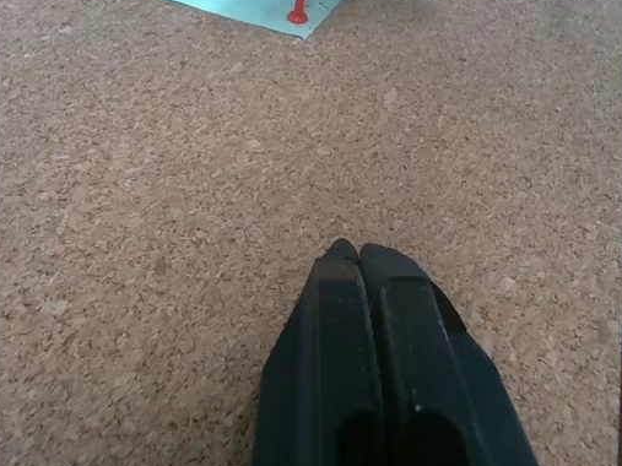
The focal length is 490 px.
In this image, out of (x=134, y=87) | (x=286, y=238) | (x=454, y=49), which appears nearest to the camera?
(x=286, y=238)

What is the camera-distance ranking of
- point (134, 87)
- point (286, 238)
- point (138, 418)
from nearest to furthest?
1. point (138, 418)
2. point (286, 238)
3. point (134, 87)

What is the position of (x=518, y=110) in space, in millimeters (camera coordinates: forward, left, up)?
(144, -63, 37)

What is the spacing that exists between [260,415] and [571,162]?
4.39 inches

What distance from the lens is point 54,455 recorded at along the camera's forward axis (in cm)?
8.2

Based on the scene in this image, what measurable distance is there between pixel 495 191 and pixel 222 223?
69 millimetres

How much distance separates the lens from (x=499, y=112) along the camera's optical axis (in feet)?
0.471

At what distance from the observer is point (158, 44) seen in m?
0.156

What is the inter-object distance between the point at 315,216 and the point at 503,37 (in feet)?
0.362

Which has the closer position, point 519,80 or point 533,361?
point 533,361

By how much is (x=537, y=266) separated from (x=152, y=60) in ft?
0.412

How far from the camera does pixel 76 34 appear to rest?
0.517 feet

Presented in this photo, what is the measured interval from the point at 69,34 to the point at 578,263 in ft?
0.543

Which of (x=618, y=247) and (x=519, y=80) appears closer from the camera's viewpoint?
(x=618, y=247)

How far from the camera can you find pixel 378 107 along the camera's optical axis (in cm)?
14.2

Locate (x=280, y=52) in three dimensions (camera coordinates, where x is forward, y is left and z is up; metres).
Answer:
(0.157, 0.010, 0.059)

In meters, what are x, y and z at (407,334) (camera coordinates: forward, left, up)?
(0.068, -0.014, -0.014)

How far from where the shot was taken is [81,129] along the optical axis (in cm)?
13.0

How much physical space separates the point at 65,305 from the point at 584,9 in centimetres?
21.0

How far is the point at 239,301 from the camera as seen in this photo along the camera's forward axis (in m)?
0.101

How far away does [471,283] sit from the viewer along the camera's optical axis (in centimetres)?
10.6

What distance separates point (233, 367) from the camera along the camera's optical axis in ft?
0.303
